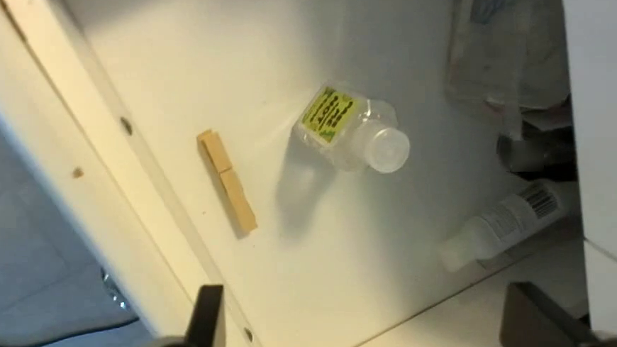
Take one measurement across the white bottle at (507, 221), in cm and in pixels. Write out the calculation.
Actual size ≈ 3.5 cm
Edges: (497, 203), (520, 242)
Size in the image = √((520 − 497)² + (242 − 203)²) = 45 px
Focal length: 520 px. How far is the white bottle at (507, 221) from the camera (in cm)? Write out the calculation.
Depth = focal length × actual size ÷ size in the image = 520 × 3.5 ÷ 45 = 40.4 cm
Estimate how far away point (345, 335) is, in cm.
43.6
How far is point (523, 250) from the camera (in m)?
0.441
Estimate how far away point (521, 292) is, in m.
0.148
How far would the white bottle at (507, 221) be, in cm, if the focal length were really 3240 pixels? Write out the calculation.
Depth = focal length × actual size ÷ size in the image = 3240 × 3.5 ÷ 45 = 252.0 cm
